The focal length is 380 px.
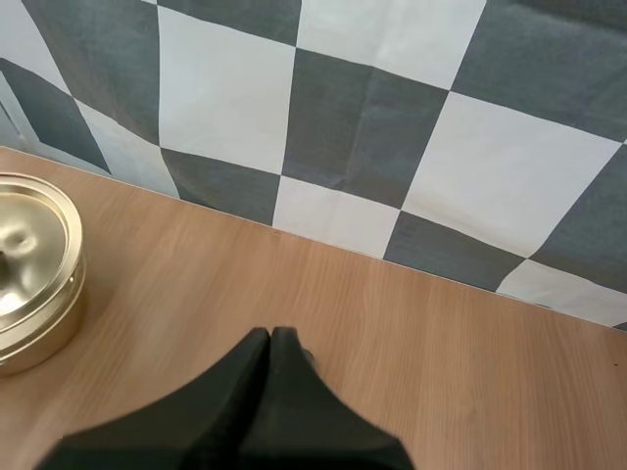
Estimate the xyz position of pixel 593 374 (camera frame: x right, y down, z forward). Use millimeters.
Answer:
(331, 162, 449)

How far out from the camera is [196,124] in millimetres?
460

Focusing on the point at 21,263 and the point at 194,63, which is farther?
the point at 194,63

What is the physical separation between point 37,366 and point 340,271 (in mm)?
343

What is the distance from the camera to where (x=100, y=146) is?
22.31 inches

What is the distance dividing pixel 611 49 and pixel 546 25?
5.2 cm

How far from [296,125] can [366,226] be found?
0.514 ft

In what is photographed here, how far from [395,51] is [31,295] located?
0.40m

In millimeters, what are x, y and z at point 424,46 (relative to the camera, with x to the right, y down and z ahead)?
(98, -173, 339)

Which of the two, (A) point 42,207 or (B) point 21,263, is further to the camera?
(A) point 42,207

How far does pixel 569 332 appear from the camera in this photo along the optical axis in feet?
1.57

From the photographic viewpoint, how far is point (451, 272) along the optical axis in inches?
19.76

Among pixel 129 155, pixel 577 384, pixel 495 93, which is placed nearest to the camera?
pixel 495 93

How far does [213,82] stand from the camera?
42.1cm

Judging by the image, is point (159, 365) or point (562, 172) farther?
point (159, 365)

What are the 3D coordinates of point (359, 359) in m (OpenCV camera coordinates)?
(0.048, 0.136, 0.426)

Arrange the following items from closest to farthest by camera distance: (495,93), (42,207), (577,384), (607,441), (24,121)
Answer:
1. (495,93)
2. (42,207)
3. (607,441)
4. (577,384)
5. (24,121)

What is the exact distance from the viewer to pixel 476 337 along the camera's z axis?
0.46 m

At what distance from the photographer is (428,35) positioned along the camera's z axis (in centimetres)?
33.3

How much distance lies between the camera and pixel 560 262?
0.43 metres

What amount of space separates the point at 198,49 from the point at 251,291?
276 millimetres

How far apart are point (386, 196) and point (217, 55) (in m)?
0.24

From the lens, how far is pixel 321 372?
0.41 metres
